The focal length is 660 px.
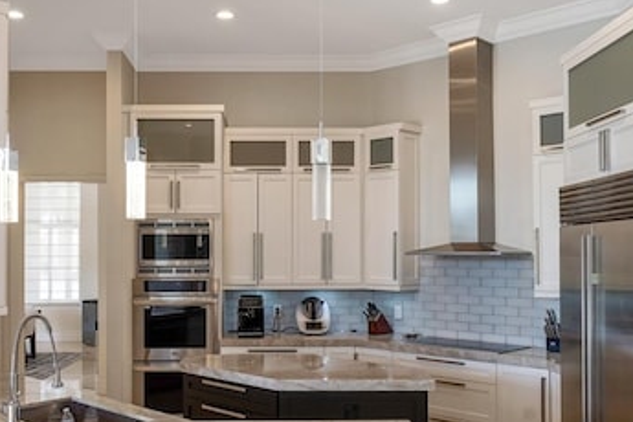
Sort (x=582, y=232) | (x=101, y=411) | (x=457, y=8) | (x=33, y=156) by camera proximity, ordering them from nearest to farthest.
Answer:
1. (x=101, y=411)
2. (x=582, y=232)
3. (x=457, y=8)
4. (x=33, y=156)

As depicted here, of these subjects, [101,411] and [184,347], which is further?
[184,347]

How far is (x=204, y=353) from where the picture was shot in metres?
5.43

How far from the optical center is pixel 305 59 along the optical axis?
6.01 metres

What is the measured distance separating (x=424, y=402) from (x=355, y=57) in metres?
3.44

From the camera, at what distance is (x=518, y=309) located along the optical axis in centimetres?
518

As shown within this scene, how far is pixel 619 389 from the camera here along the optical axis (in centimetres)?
339

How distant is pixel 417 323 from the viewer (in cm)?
568

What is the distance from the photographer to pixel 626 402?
131 inches

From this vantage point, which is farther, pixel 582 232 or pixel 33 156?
pixel 33 156

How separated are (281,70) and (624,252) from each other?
11.7 feet

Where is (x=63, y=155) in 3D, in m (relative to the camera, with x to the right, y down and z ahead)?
(-2.29, -0.50, 5.91)

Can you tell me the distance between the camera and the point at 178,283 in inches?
217

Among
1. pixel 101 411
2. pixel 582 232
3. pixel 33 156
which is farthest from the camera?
pixel 33 156

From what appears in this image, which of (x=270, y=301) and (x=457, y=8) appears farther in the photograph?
(x=270, y=301)

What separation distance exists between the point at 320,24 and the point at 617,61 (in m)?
2.29

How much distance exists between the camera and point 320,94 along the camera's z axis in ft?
19.8

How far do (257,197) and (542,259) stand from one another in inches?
91.5

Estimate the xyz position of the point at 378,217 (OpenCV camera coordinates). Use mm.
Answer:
(515, 61, 5600)

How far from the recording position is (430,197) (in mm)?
5629

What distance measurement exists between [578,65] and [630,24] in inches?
21.1

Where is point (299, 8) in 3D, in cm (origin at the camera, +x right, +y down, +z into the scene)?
(-13, -144, 485)

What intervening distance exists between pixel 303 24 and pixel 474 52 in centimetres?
133
